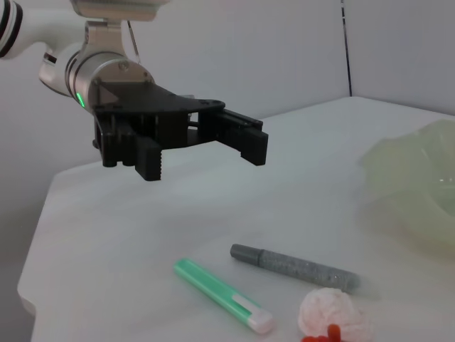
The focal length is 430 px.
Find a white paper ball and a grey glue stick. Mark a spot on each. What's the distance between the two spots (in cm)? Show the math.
White paper ball: pixel (333, 315), depth ≈ 28.1 cm
Grey glue stick: pixel (296, 266), depth ≈ 33.3 cm
Gap in the image plane ≈ 2.5 cm
Depth gap = 33.3 - 28.1 = 5.2 cm
Straight-line distance = √(gap in the image plane² + depth gap²) = √(2.5² + 5.2²) = 5.8 cm
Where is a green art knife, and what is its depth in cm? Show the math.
Location: (220, 295)
Opposite edges: (218, 303), (230, 286)
Span in pixels = √((230 - 218)² + (303 - 286)²) = 21 px
Actual span ≈ 1.5 cm
Distance from the camera = focal length · actual span / span in pixels = 430 · 1.5 / 21 = 30.7 cm
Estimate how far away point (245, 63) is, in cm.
82.6
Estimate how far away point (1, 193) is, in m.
0.764
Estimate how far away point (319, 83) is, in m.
0.881
